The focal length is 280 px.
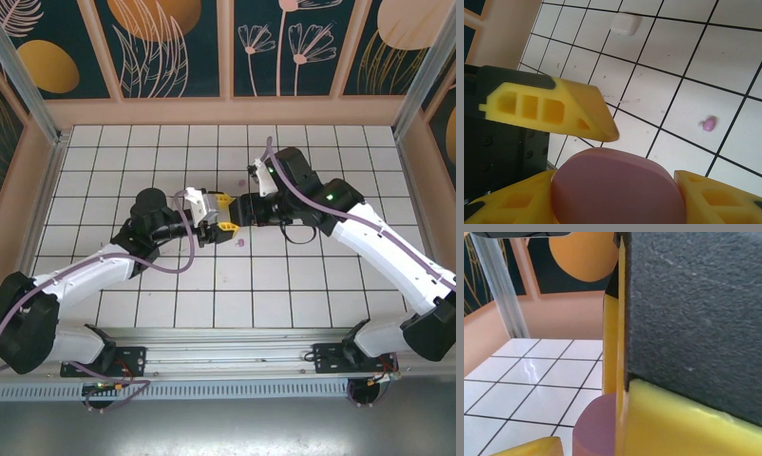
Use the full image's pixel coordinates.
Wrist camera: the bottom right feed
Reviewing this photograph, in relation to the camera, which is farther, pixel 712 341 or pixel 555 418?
pixel 555 418

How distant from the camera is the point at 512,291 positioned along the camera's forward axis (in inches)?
31.17

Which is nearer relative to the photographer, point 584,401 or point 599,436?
point 599,436

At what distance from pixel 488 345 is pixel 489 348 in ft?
0.04

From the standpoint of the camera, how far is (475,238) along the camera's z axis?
28.13 inches

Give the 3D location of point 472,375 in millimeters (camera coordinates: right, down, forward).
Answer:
(-323, 73, 664)

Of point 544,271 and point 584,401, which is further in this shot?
point 544,271

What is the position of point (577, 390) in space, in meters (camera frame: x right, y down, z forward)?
(-0.067, 0.090, 0.552)

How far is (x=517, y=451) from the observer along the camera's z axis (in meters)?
0.08

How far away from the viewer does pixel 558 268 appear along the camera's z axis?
729mm

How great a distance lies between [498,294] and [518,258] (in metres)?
0.12

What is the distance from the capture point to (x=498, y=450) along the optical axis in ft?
1.47

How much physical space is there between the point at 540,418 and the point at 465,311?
1.193 feet

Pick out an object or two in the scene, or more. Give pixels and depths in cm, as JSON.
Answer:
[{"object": "case", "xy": [594, 455], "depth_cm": 7.9}]

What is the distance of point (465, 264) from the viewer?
2.267 feet

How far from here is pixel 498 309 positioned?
799 mm

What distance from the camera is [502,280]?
0.77 metres

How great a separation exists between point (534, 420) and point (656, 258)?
499 millimetres
